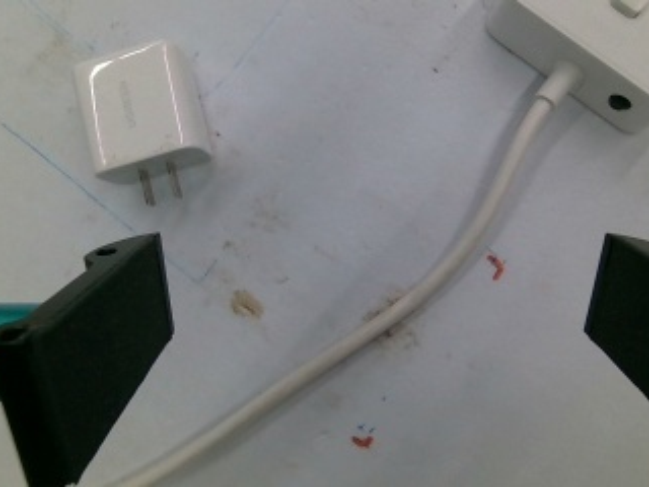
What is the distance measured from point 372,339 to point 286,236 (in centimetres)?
6.0

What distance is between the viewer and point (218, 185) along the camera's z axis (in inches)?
8.07

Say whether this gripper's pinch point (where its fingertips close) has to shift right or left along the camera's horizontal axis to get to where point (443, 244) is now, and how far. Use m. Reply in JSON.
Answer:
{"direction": "right", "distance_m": 0.039}

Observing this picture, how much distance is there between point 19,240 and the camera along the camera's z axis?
212 millimetres

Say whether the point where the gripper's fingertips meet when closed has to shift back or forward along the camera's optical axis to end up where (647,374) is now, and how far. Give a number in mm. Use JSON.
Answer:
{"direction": "back", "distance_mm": 32}

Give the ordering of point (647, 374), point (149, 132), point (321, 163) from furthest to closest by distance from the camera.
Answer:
point (321, 163) > point (149, 132) > point (647, 374)

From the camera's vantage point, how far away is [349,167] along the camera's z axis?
20.0 cm

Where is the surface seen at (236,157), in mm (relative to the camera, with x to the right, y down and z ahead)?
(-41, -40, 205)

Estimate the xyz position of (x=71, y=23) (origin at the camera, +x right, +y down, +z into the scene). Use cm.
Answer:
(-12.3, -10.7, 21.7)

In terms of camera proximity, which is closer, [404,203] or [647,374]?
[647,374]

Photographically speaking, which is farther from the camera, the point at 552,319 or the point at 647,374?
the point at 552,319

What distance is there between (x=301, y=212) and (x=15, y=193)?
0.14 metres

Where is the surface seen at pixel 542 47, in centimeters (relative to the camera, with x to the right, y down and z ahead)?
(9.2, -8.2, 18.1)

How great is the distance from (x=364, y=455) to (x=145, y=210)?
0.15 m

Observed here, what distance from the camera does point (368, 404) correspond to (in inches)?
7.59

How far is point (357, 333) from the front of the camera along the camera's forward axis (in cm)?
19.3

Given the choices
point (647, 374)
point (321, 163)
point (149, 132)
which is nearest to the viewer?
point (647, 374)

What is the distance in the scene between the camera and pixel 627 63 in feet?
0.54

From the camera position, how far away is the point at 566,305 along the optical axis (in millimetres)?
188

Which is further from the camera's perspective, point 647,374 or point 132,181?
point 132,181

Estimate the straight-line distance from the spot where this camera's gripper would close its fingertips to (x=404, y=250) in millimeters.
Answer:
86

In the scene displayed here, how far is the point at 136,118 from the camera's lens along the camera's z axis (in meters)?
0.18

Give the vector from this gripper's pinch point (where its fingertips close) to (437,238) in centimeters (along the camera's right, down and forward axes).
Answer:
(3.7, -1.0, 8.2)

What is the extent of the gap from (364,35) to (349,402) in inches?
6.59

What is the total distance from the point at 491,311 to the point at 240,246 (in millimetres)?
116

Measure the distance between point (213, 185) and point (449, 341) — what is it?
0.418 ft

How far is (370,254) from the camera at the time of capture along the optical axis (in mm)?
197
